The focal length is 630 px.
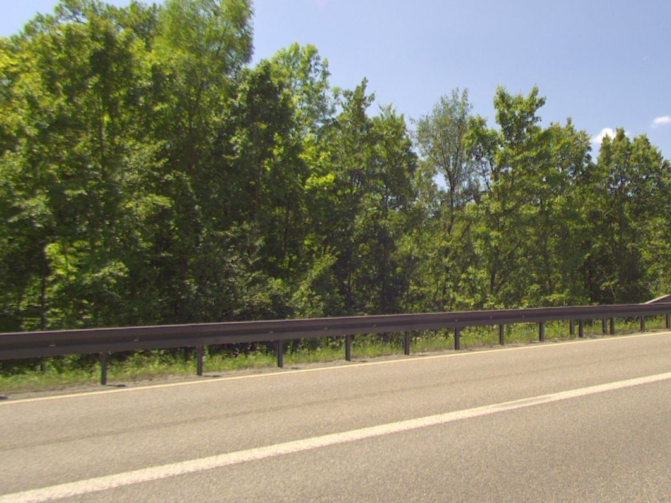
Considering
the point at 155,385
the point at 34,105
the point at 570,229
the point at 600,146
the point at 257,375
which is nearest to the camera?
the point at 155,385

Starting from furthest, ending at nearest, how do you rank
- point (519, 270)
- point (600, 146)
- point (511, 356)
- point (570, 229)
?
point (570, 229) > point (600, 146) > point (519, 270) > point (511, 356)

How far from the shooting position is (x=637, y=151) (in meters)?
26.6

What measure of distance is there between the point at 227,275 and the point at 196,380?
10248 mm

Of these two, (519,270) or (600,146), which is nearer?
(519,270)

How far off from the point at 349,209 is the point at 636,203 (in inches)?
586

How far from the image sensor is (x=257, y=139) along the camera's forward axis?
19.5 m

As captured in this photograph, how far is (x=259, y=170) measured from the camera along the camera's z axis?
20.2 metres

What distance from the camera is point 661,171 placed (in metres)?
26.9

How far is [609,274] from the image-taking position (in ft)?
99.1

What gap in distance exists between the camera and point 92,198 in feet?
48.8

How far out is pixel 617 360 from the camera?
10115 mm

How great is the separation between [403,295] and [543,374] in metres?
16.0

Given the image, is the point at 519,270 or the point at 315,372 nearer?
the point at 315,372

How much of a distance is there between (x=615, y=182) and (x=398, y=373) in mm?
23448

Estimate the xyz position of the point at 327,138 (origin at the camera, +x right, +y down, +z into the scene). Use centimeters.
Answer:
(-25, -458, 2693)

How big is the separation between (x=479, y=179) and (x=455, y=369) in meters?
17.1

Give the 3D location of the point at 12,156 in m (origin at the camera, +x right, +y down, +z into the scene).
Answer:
(-7.42, -2.13, 16.15)

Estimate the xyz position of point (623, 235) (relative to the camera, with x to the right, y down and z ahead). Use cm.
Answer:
(1350, -75, 2778)

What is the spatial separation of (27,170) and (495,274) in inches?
593

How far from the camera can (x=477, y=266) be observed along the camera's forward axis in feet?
84.4

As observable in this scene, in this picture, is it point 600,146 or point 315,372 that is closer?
point 315,372

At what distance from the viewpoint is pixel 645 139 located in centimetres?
2822
